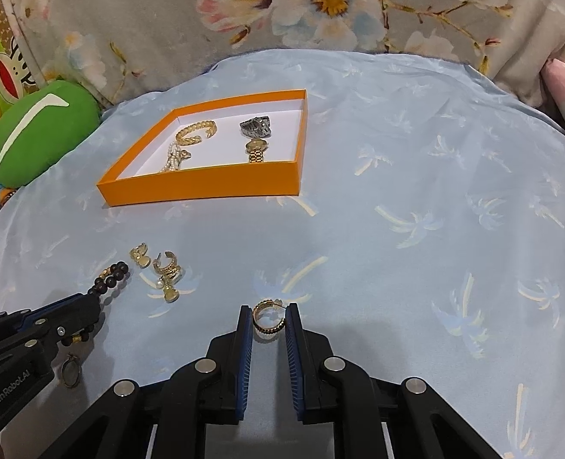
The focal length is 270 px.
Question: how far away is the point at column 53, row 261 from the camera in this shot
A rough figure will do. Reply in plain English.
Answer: Around 20 cm.

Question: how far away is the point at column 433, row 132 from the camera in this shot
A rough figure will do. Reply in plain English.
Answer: Around 26 cm.

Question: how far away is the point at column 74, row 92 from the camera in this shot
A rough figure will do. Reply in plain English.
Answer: Around 47 cm.

